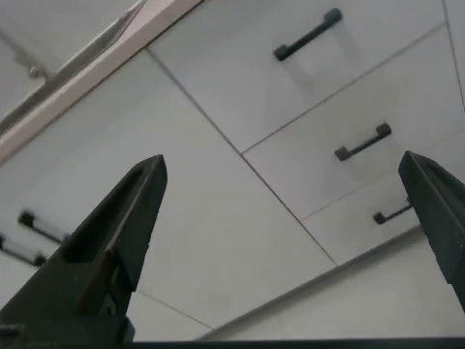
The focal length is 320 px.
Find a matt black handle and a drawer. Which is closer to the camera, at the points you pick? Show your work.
Matt black handle: at (380, 218), depth ≈ 68.8 cm
Drawer: at (405, 96), depth ≈ 52.6 cm
Comparison: 52.6 < 68.8
Closer: drawer
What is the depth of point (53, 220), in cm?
55.5
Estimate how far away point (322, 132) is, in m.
0.538
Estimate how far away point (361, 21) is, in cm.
44.1
